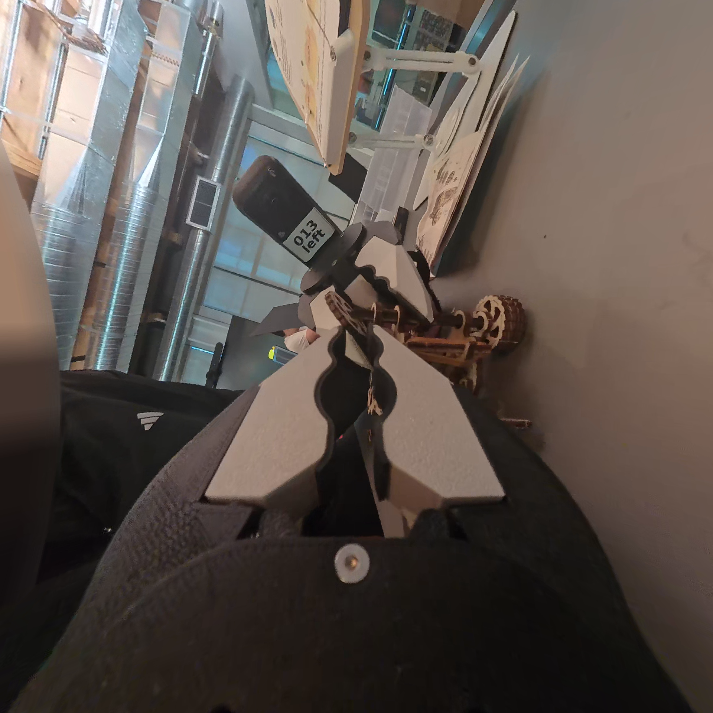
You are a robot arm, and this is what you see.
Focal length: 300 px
In the real scene, point (435,86) and point (125,246) are separated by four hundred eighty-three centimetres, point to point.
Point (673,514) lies at roughly eight centimetres from the camera.
From the viewpoint of this photo, point (125,246) is three hundred two centimetres away.
